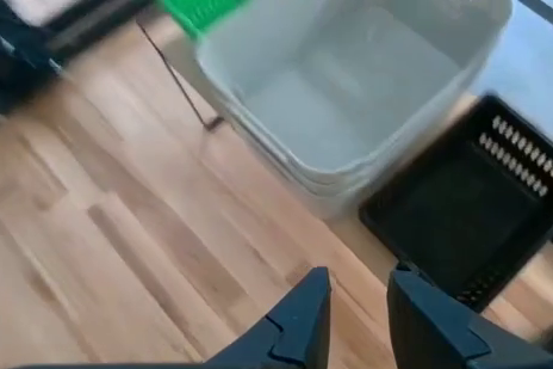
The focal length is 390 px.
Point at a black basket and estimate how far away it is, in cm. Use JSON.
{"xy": [466, 214], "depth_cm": 34.0}
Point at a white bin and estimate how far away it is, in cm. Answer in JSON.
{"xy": [336, 73], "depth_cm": 34.9}
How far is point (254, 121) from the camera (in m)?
0.25
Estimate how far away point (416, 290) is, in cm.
8.8
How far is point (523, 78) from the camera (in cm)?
151.2
